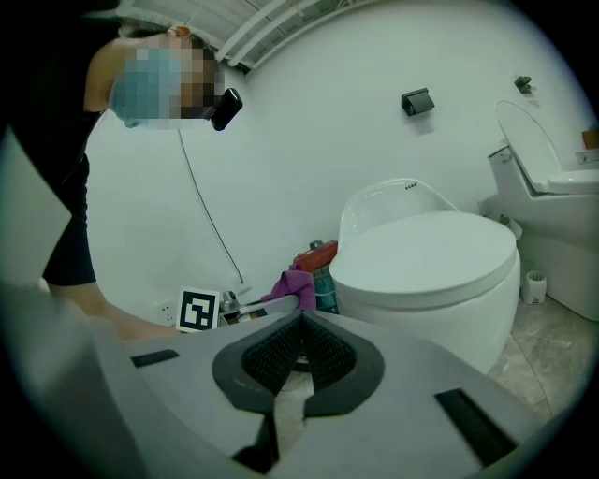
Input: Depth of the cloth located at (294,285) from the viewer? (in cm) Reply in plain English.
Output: The cloth located at (294,285) sits 23.1 cm from the camera.
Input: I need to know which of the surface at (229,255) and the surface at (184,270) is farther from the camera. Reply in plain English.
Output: Measured from the camera, the farther of the surface at (229,255) and the surface at (184,270) is the surface at (229,255).
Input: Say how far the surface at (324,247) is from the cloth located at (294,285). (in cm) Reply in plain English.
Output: Straight-line distance, the surface at (324,247) to the cloth located at (294,285): 48.4 cm.
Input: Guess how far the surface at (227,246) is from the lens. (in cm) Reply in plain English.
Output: The z-distance from the camera to the surface at (227,246) is 64.3 cm.
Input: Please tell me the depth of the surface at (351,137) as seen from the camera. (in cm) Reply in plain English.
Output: Looking through the camera, the surface at (351,137) is about 79.5 cm away.
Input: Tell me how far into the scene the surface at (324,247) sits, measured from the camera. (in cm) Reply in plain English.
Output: From the viewpoint of this photo, the surface at (324,247) is 69.7 cm away.
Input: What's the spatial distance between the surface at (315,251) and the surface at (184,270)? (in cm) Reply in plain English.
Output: As the crow flies, the surface at (315,251) to the surface at (184,270) is 59.0 cm.
